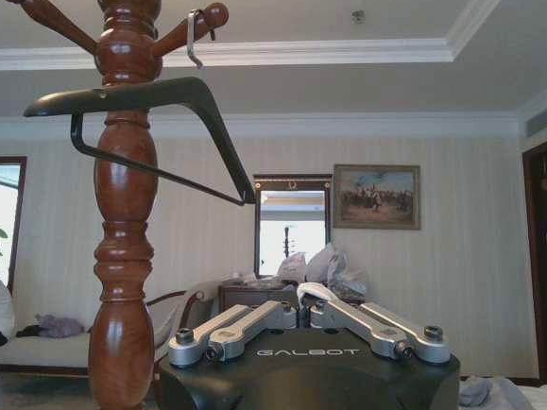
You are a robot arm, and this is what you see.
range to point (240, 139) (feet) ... 12.0
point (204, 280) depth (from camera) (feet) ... 11.4
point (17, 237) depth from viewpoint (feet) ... 12.0
